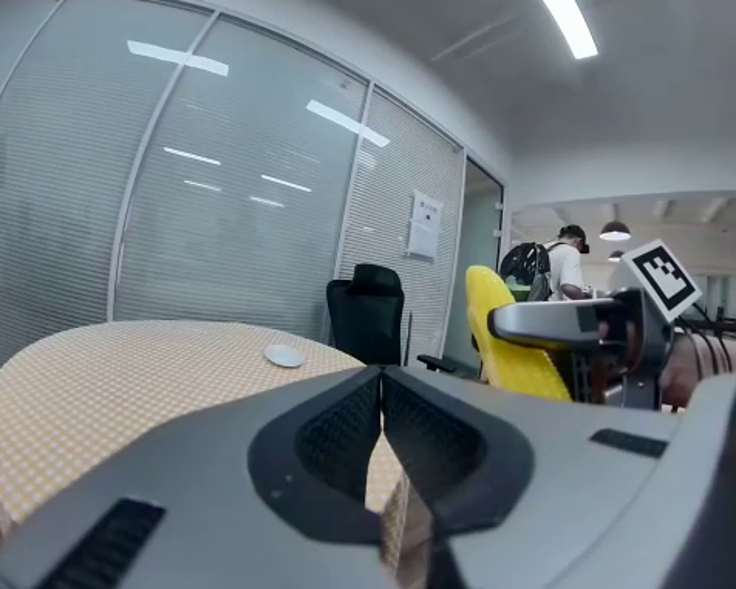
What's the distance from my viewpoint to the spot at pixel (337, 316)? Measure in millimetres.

The depth is 1198 mm.

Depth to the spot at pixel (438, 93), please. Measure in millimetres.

1544 mm or so.

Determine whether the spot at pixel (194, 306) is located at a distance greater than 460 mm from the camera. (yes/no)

Yes

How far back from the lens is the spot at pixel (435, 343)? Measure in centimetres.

About 192.0 cm.

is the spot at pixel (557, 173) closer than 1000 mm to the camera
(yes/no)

No

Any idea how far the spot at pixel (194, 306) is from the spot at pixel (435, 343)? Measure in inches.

Straight line: 67.0 in.

